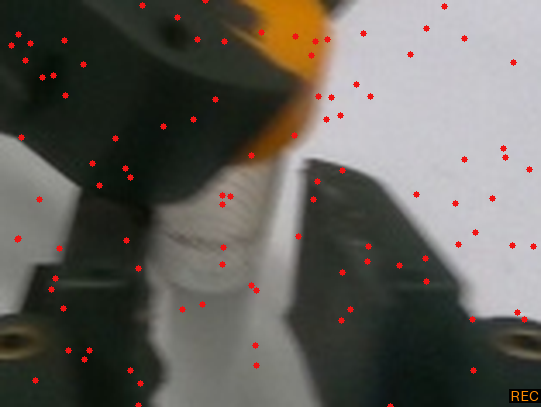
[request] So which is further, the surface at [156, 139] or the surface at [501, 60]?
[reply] The surface at [501, 60].
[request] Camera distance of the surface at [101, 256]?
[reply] 7.7cm.
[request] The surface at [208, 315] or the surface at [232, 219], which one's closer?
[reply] The surface at [232, 219].
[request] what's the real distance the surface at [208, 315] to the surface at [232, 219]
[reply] 2.6cm.
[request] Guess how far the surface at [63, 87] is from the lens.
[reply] 6.2cm.
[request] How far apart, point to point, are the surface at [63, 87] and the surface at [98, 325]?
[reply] 2.5cm.
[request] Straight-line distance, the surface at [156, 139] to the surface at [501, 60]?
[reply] 29.9cm.
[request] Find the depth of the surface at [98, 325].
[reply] 7.4cm.
